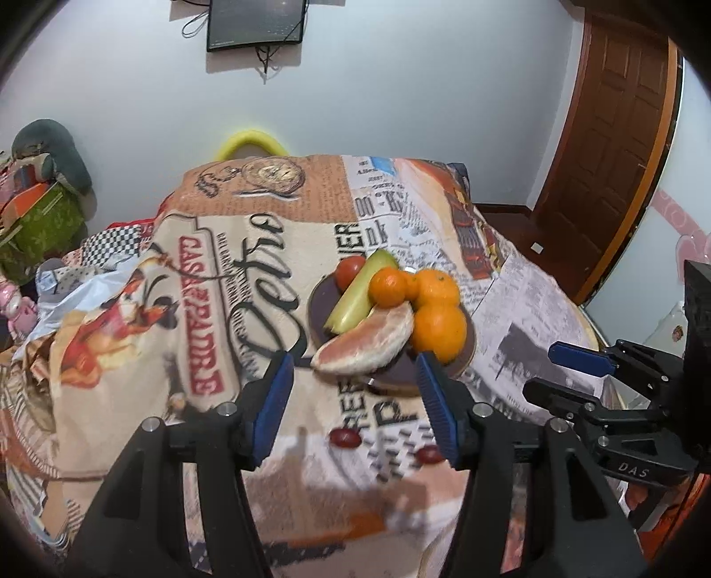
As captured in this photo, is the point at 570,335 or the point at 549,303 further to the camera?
the point at 549,303

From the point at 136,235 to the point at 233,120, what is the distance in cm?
72.2

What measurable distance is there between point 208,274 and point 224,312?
77 millimetres

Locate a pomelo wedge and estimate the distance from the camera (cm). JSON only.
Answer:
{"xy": [364, 340], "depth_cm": 23.2}

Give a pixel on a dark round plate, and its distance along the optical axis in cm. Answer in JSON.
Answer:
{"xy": [321, 307], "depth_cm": 30.0}

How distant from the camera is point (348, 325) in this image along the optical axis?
25.4 cm

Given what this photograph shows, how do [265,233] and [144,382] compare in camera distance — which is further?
[265,233]

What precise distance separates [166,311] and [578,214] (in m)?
2.264

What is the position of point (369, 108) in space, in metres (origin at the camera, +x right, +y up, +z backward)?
(0.065, 0.859, -1.123)

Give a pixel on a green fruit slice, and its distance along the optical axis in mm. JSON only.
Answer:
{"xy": [360, 285], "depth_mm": 277}

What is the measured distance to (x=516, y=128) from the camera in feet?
4.540

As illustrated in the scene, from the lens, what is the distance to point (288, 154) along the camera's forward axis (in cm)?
117.8

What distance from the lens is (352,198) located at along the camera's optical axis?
1.651ft

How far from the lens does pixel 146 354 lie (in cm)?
21.3

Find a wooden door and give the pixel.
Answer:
(613,156)

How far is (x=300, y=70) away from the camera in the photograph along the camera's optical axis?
2.952 ft

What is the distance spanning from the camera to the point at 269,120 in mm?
1026

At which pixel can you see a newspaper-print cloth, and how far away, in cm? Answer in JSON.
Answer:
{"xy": [221, 311], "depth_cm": 29.7}

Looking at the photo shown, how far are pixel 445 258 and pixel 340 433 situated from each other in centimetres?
30.5

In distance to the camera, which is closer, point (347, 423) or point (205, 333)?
point (347, 423)

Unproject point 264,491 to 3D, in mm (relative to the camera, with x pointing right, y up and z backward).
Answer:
(-75, -166, -166)

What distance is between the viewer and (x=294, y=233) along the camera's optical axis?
417 millimetres
